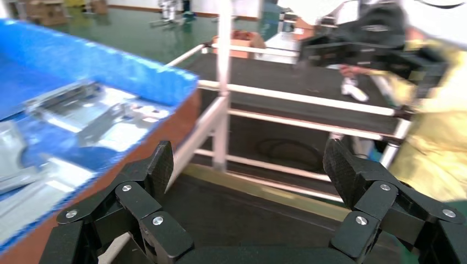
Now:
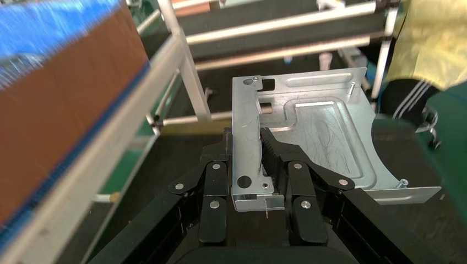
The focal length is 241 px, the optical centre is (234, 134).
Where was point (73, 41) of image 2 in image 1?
[167, 120]
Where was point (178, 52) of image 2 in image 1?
[220, 114]
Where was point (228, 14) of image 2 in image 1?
[262, 71]
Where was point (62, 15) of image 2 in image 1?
[147, 71]
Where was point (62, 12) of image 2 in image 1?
[148, 70]
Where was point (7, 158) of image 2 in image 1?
hidden
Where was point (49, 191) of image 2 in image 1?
hidden
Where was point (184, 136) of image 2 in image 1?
[199, 181]
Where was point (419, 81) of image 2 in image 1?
[415, 187]
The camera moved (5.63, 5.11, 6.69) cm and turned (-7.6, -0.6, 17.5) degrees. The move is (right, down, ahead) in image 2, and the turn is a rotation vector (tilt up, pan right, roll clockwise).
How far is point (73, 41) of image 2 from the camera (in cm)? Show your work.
Same point in image 1: (167, 120)
Lens distortion: small
Without the rotation = (167, 120) rotated by (7.6, 0.6, -17.5) degrees = (163, 109)
Parallax in x = 163 - 73 = 90 px
Pixels from centre = 163 - 234 = -71 px
Depth = (focal length * move right - pixels from centre * move ahead) / parallax = (241 * 5.63 - (-71) * 6.69) / 90 = (1356.83 - (-474.99)) / 90 = 1831.82 / 90 = 20.4 cm
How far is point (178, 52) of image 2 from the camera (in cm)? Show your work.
Same point in image 1: (220, 114)
Lens distortion: small
Without the rotation = (220, 114) rotated by (7.6, 0.6, -17.5) degrees = (212, 87)
Parallax in y = 87 - 52 = 35 px
Pixels from centre = 87 - 134 = -47 px
Depth = (focal length * move down - pixels from centre * move ahead) / parallax = (241 * 5.11 - (-47) * 6.69) / 35 = (1231.51 - (-314.43)) / 35 = 1545.94 / 35 = 44.2 cm
